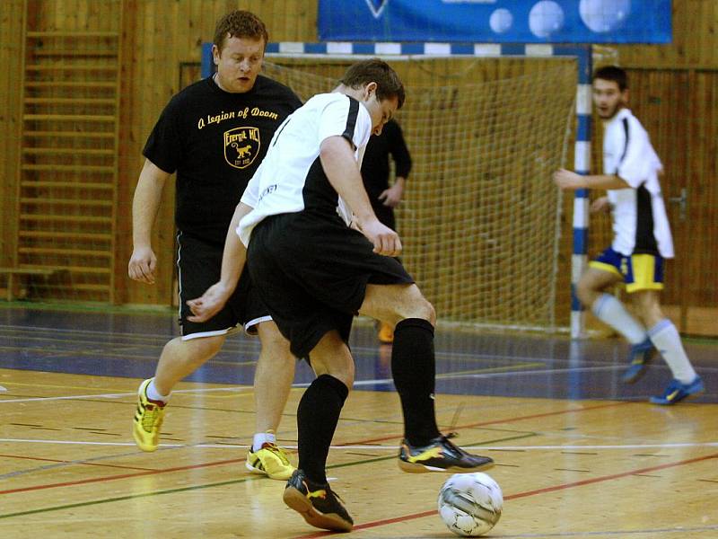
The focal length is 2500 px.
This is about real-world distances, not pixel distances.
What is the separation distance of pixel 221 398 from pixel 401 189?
5.98 meters

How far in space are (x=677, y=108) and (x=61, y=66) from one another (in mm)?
7674

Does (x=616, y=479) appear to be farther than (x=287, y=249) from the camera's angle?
Yes

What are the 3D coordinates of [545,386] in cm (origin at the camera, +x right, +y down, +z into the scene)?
(108, 68, 1453)

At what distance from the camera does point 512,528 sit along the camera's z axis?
682 centimetres

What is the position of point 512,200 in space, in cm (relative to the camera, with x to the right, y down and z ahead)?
(150, -67, 2445)

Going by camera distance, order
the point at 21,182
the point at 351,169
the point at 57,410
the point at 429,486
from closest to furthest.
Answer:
the point at 351,169 < the point at 429,486 < the point at 57,410 < the point at 21,182

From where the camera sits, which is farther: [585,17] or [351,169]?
[585,17]

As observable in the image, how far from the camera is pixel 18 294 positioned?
28.2m

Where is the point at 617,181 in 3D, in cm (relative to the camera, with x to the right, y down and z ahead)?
(140, -48, 1355)

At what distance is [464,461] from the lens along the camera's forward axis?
675 centimetres

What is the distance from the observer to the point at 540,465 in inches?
353

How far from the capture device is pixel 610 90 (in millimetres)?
13414

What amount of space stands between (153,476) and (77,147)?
20.2 meters

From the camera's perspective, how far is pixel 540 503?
24.7ft

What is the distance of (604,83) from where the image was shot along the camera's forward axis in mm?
13359

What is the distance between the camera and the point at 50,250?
1116 inches

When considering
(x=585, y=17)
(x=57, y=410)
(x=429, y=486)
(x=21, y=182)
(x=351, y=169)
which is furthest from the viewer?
(x=21, y=182)

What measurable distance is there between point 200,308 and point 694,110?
1640cm

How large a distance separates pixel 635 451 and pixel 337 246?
317 cm

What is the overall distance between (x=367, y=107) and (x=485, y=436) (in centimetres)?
356

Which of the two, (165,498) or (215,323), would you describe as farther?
(215,323)

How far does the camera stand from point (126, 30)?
27344mm
